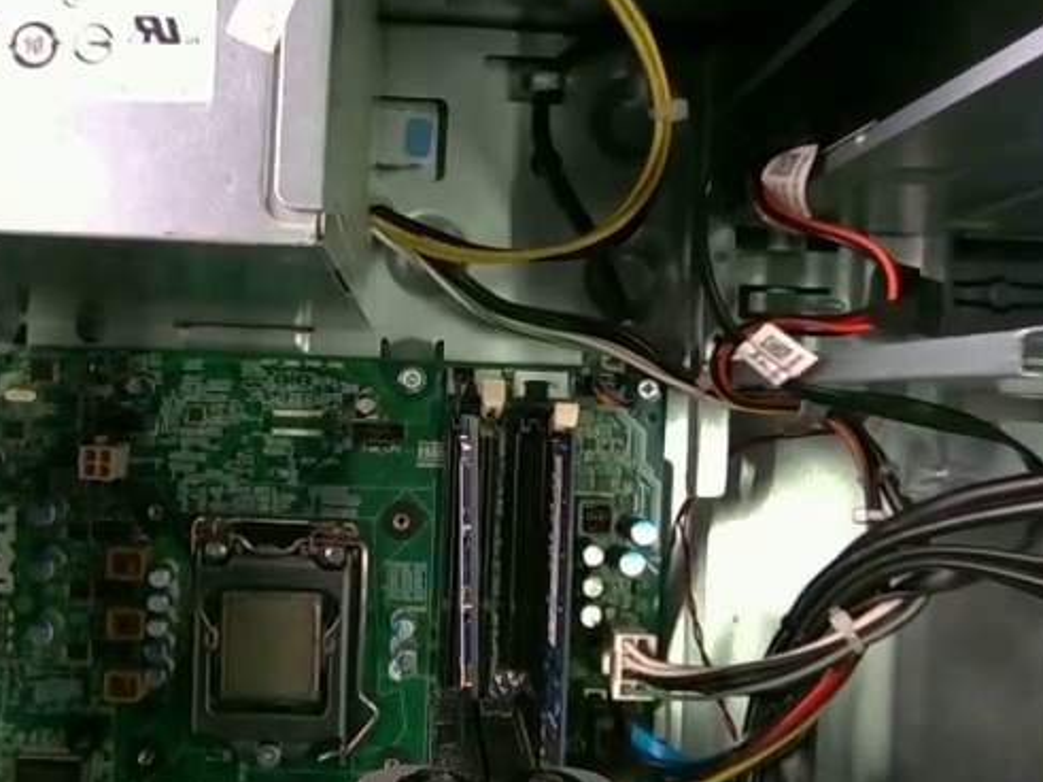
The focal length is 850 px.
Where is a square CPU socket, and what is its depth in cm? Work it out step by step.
Position in the image: (268, 627)
Edges: (270, 591), (270, 706)
Size in pixels = 706 - 591 = 115 px
True size ~ 3.5 cm
Depth = focal length * true size / size in pixels = 850 * 3.5 / 115 = 25.9 cm
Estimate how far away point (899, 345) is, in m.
0.157
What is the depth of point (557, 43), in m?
0.271
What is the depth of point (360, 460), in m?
0.259
